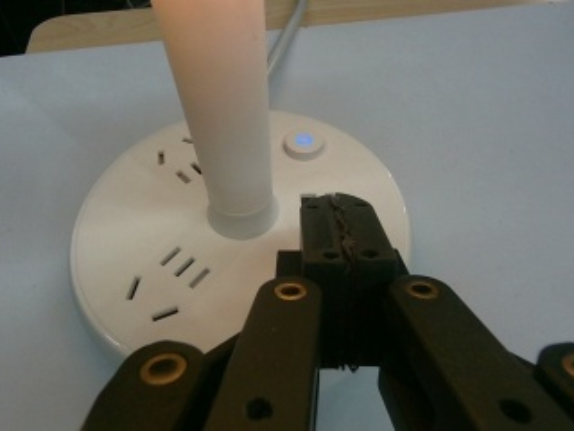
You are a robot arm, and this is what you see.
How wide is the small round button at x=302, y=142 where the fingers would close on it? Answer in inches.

0.6 in

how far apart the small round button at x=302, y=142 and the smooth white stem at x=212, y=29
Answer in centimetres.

8.0 cm

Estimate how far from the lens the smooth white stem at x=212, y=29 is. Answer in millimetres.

74 mm

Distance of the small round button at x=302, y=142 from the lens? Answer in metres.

0.152 m

